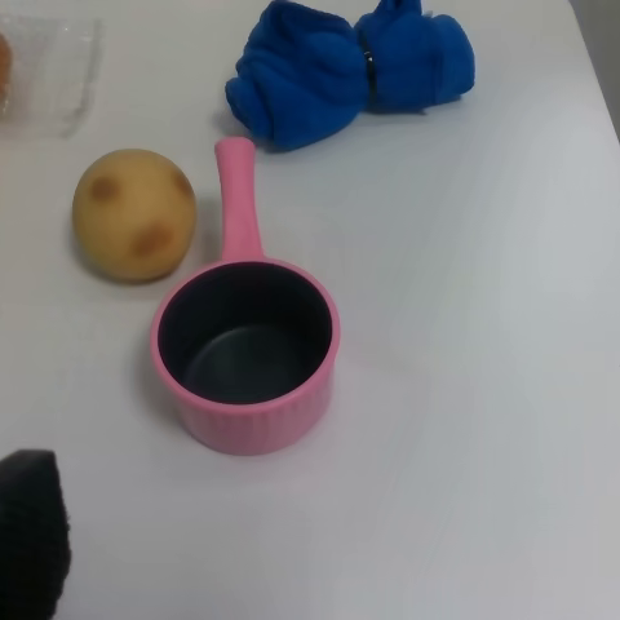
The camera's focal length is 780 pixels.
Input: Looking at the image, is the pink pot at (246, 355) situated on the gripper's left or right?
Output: left
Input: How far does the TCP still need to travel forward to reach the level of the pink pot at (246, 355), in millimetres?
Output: 239
